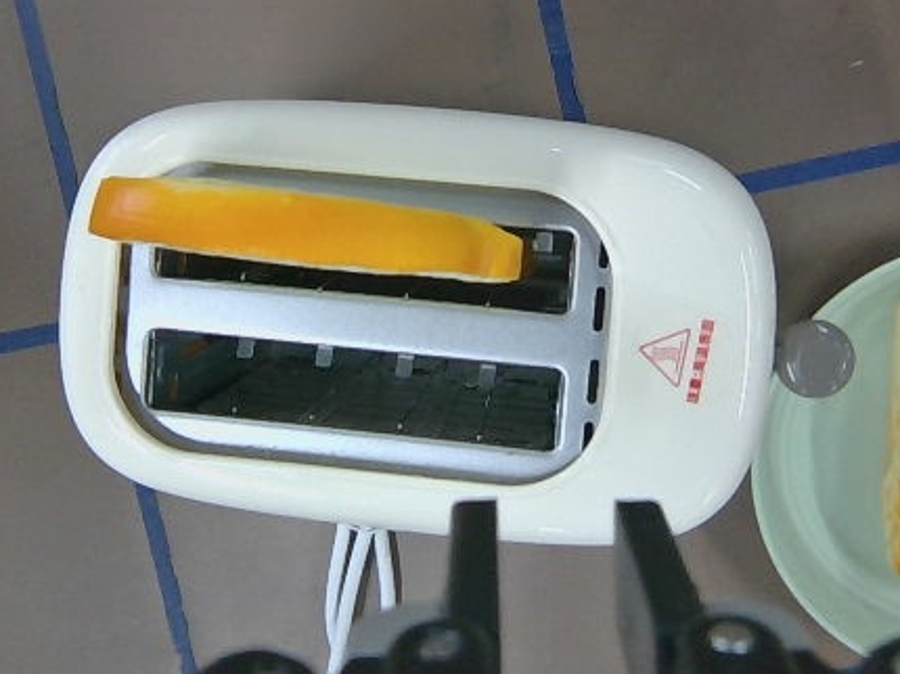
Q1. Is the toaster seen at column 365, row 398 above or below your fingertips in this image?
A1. Above.

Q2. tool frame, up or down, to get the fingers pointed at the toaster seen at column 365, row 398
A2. Down.

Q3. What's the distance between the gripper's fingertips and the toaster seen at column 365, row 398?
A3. Roughly 17.8 cm.

